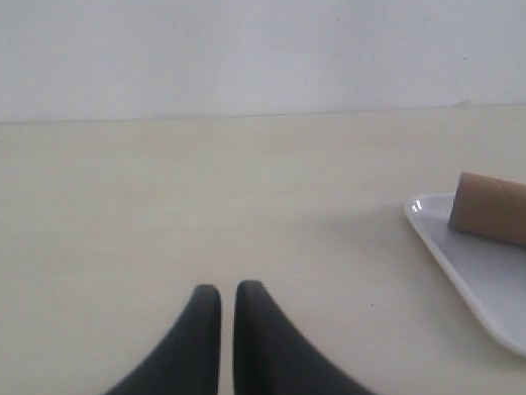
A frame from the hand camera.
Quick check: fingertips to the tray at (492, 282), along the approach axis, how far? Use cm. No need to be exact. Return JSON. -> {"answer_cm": 24}
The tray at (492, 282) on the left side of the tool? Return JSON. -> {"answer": false}
